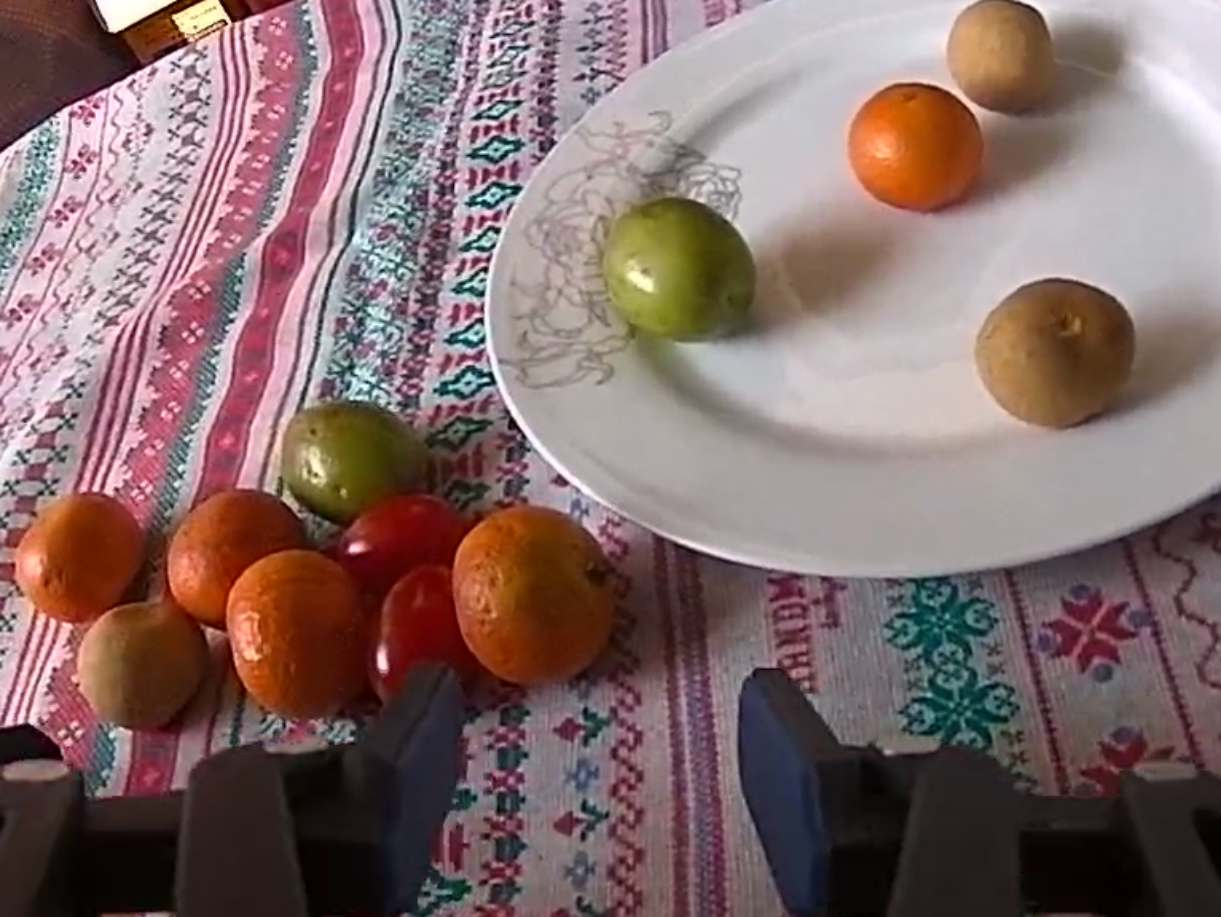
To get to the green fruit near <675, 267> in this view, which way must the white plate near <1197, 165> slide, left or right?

left

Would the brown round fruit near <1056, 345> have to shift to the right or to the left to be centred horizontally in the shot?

left

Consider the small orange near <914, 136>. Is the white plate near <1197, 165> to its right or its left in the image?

right

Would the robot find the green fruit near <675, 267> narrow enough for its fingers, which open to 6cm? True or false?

true

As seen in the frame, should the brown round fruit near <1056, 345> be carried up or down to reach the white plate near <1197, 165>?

up

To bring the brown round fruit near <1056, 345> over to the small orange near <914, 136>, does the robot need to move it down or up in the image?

up

